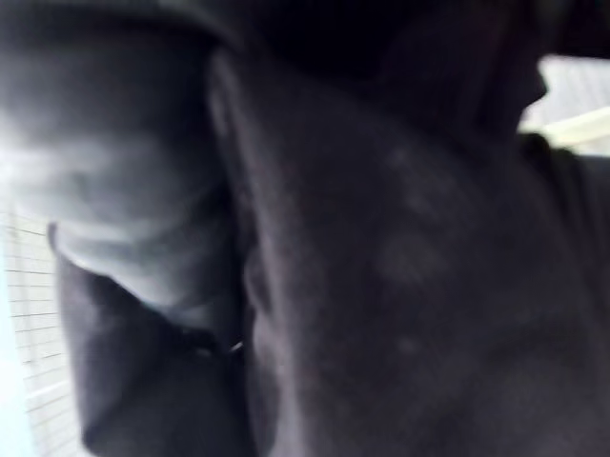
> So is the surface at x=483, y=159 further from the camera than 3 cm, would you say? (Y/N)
Y
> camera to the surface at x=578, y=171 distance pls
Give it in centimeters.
11.1
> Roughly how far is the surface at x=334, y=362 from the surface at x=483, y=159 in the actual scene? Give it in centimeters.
5.3
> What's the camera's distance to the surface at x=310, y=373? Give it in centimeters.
4.8
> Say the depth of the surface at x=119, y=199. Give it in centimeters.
4.7
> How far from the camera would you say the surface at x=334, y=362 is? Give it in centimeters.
4.8
